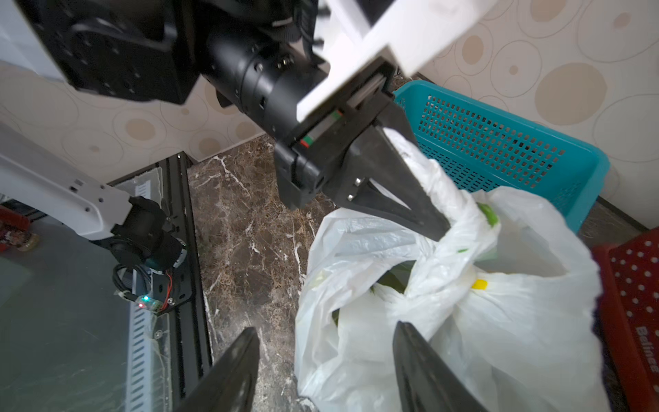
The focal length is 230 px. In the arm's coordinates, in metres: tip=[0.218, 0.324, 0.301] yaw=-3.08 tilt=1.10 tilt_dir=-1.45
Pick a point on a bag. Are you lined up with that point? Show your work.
Bag: pixel (344, 354)
Where the gripper would land if it went straight down: (339, 351)
Gap right in the picture: about 0.003 m
Gap up in the picture: about 0.000 m
Picture right, in the arm's axes = (cos(yaw), sin(yaw)) = (cos(-3.08), sin(-3.08)) = (-0.998, -0.062)
Picture up, in the arm's axes = (-sin(yaw), cos(yaw)) = (0.062, -0.998)
Move = gap right * picture right + gap up * picture up = 0.003 * (-0.998, -0.062) + 0.000 * (0.062, -0.998) = (-0.003, 0.000) m
Goal = tip + move = (0.218, 0.324) + (-0.003, 0.000) = (0.215, 0.324) m
Length of the move = sqrt((-0.003)^2 + 0.000^2) = 0.003 m
Lined up (within 0.02 m)? 0.003 < 0.02, so yes
